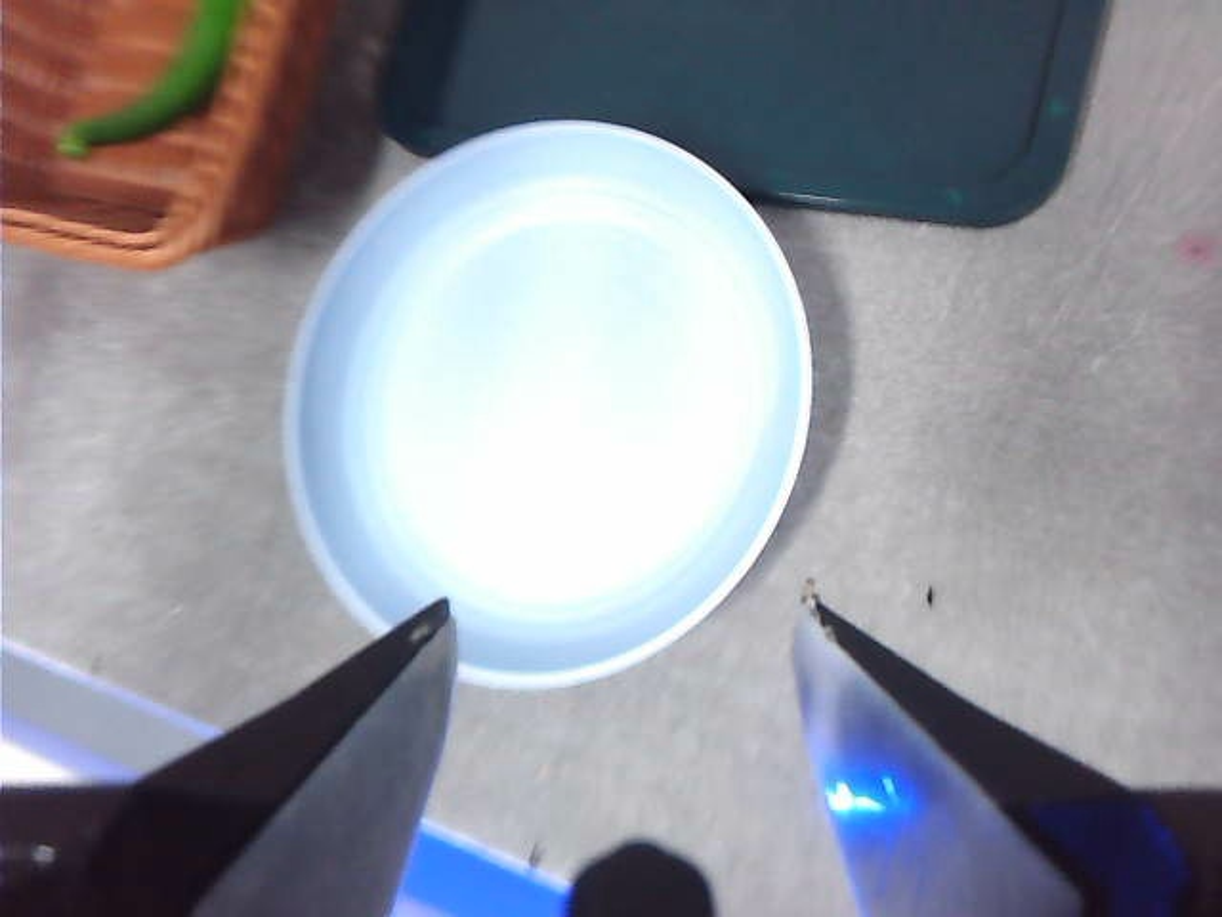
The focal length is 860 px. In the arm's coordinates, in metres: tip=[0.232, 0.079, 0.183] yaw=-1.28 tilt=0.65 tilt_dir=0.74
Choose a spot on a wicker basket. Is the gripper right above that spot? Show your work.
Wicker basket: at (69, 211)
Where the gripper would land: (786, 650)
Gap right in the image: about -0.285 m
Gap up in the image: about 0.173 m
Image right, in the arm's axes = (cos(yaw), sin(yaw)) = (cos(-1.28), sin(-1.28)) = (0.287, -0.958)
Image up, in the arm's axes = (-sin(yaw), cos(yaw)) = (0.958, 0.287)
Move = gap right * image right + gap up * image up = -0.285 * (0.287, -0.958) + 0.173 * (0.958, 0.287) = (0.084, 0.323) m
New position = tip + move = (0.232, 0.079) + (0.084, 0.323) = (0.316, 0.402) m
Distance to move = sqrt(0.084^2 + 0.323^2) = 0.334 m
Lined up (within 0.02 m)? 0.334 >= 0.02, so no
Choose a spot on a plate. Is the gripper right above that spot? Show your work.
Plate: at (548, 402)
Where the gripper would land: (786, 650)
Gap right in the image: about -0.087 m
Gap up in the image: about 0.090 m
Image right, in the arm's axes = (cos(yaw), sin(yaw)) = (cos(-1.28), sin(-1.28)) = (0.287, -0.958)
Image up, in the arm's axes = (-sin(yaw), cos(yaw)) = (0.958, 0.287)
Move = gap right * image right + gap up * image up = -0.087 * (0.287, -0.958) + 0.090 * (0.958, 0.287) = (0.061, 0.109) m
New position = tip + move = (0.232, 0.079) + (0.061, 0.109) = (0.293, 0.188) m
Distance to move = sqrt(0.061^2 + 0.109^2) = 0.125 m
Lined up (within 0.02 m)? 0.125 >= 0.02, so no
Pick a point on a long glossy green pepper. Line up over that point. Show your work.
Long glossy green pepper: at (184, 86)
Where the gripper would land: (786, 650)
Gap right in the image: about -0.254 m
Gap up in the image: about 0.238 m
Image right, in the arm's axes = (cos(yaw), sin(yaw)) = (cos(-1.28), sin(-1.28)) = (0.287, -0.958)
Image up, in the arm's axes = (-sin(yaw), cos(yaw)) = (0.958, 0.287)
Move = gap right * image right + gap up * image up = -0.254 * (0.287, -0.958) + 0.238 * (0.958, 0.287) = (0.155, 0.312) m
New position = tip + move = (0.232, 0.079) + (0.155, 0.312) = (0.387, 0.391) m
Distance to move = sqrt(0.155^2 + 0.312^2) = 0.348 m
Lined up to begin with (within 0.02 m)? 0.348 >= 0.02, so no
